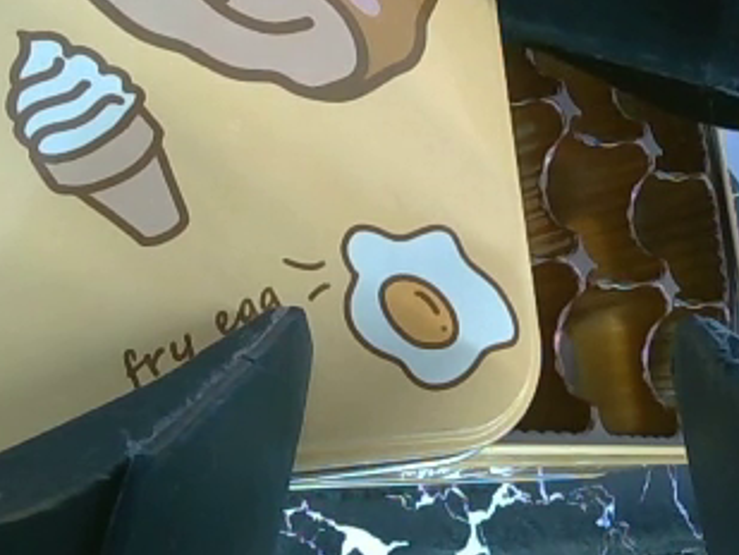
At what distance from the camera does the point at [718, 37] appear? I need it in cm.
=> Close to 20.8 centimetres.
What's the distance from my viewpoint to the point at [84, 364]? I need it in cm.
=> I'd say 14.0 centimetres.
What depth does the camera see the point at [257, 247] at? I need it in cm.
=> I'd say 15.6 centimetres.
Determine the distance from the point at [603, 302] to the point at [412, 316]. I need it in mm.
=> Best guess: 114 millimetres.
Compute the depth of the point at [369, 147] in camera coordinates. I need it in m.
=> Approximately 0.171 metres.
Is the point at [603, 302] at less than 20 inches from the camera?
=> Yes
